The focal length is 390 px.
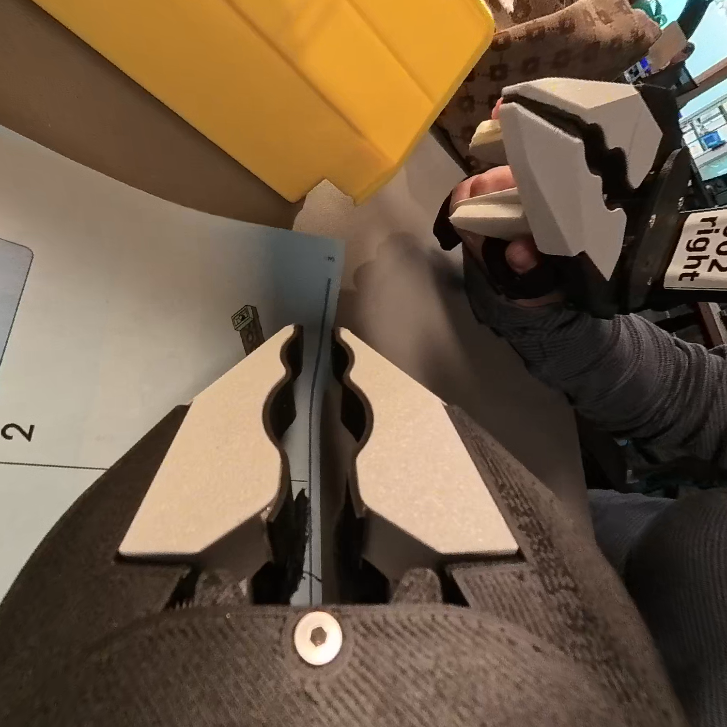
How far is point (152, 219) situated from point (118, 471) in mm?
98

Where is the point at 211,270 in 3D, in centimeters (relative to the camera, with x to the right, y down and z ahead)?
(-5.9, -3.5, 14.4)

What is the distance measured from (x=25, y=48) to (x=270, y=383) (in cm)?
14.0

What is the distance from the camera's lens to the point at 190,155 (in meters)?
0.154

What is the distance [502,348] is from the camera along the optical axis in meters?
0.306

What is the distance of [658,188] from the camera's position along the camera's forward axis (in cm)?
18.9

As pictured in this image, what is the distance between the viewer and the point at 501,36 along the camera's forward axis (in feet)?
1.081

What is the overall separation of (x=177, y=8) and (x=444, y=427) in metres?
0.154

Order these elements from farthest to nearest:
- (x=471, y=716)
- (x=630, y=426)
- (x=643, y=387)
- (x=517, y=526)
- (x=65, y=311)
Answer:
1. (x=630, y=426)
2. (x=643, y=387)
3. (x=65, y=311)
4. (x=517, y=526)
5. (x=471, y=716)

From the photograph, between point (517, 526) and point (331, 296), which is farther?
point (331, 296)

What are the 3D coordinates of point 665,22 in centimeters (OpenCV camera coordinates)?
(263.5, -302.1, 385.0)

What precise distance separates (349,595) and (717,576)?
12.24 inches

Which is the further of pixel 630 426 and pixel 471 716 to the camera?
pixel 630 426

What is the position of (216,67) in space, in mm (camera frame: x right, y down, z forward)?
(-53, -105, 137)

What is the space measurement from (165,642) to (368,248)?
0.675 feet

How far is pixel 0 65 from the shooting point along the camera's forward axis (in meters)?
0.112

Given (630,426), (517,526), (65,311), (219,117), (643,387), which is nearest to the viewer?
(517,526)

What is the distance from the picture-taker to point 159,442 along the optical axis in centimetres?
8.0

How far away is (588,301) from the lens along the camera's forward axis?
186 millimetres

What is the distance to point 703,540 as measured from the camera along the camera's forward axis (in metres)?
0.324

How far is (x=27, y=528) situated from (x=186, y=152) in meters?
0.142

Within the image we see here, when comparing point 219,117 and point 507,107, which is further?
point 219,117

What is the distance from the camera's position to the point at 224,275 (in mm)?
147
